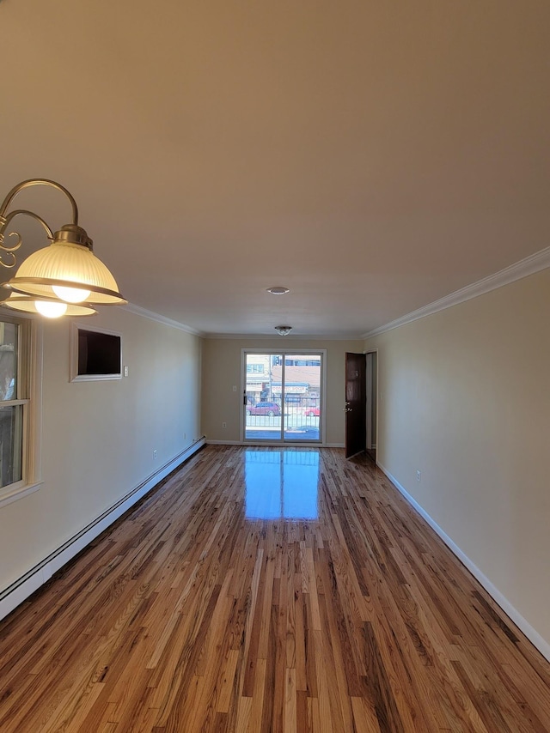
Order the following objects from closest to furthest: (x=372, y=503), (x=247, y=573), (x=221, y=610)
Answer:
(x=221, y=610), (x=247, y=573), (x=372, y=503)

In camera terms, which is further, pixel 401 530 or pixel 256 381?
pixel 256 381

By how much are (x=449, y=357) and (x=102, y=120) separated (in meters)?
3.25

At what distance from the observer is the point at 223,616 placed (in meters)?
2.25

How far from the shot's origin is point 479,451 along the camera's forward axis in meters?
2.73

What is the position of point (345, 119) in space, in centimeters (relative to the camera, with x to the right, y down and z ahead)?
(20, -69, 95)

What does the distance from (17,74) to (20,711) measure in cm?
256

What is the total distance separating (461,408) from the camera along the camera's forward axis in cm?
304

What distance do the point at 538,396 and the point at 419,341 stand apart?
2.07m

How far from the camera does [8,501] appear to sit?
90.6 inches

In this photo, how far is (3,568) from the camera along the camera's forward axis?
2256mm

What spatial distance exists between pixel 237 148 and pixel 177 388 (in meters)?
5.03

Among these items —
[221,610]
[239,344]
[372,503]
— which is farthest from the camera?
[239,344]

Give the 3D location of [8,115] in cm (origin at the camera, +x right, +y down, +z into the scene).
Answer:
(-75, -71, 96)

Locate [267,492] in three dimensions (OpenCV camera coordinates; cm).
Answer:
(-10, 169, 458)

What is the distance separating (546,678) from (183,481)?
4205mm

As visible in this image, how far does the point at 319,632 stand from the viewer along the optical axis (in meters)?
2.14

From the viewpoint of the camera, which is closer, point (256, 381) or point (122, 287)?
point (122, 287)

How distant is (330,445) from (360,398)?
123cm

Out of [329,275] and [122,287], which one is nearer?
[329,275]

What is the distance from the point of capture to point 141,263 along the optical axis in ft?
7.43

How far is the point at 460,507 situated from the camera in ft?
9.87

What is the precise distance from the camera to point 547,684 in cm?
180
